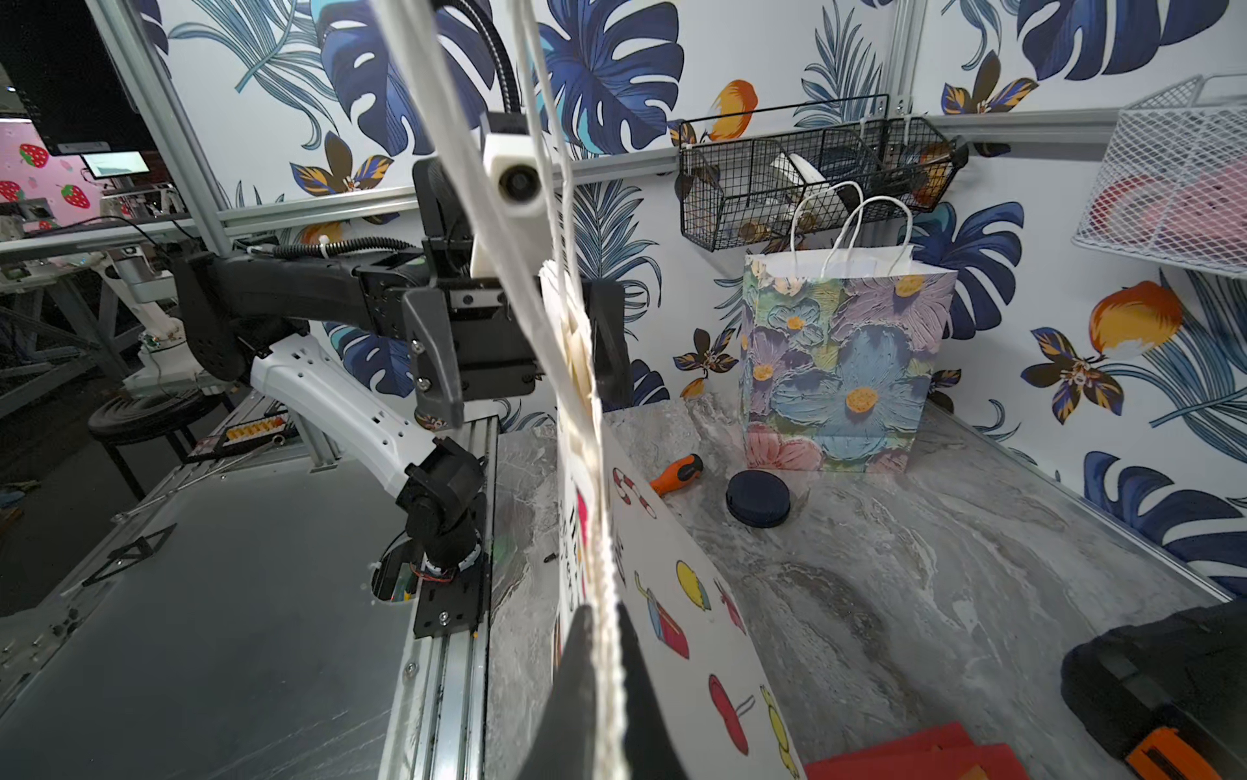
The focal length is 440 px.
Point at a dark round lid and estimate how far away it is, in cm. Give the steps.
Location: (760, 505)
Opposite edges: (726, 498), (789, 498)
Apparent size = 789 - 726 = 63 px
Actual size ≈ 8.1 cm
Depth = focal length × actual size / apparent size = 440 × 8.1 / 63 = 56.6 cm
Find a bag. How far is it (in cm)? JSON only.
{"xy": [846, 312], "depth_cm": 52.7}
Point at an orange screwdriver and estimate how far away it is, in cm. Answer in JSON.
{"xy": [682, 472], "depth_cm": 62.5}
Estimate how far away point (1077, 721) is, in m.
0.363
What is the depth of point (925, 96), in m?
0.675
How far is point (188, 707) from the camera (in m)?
0.441
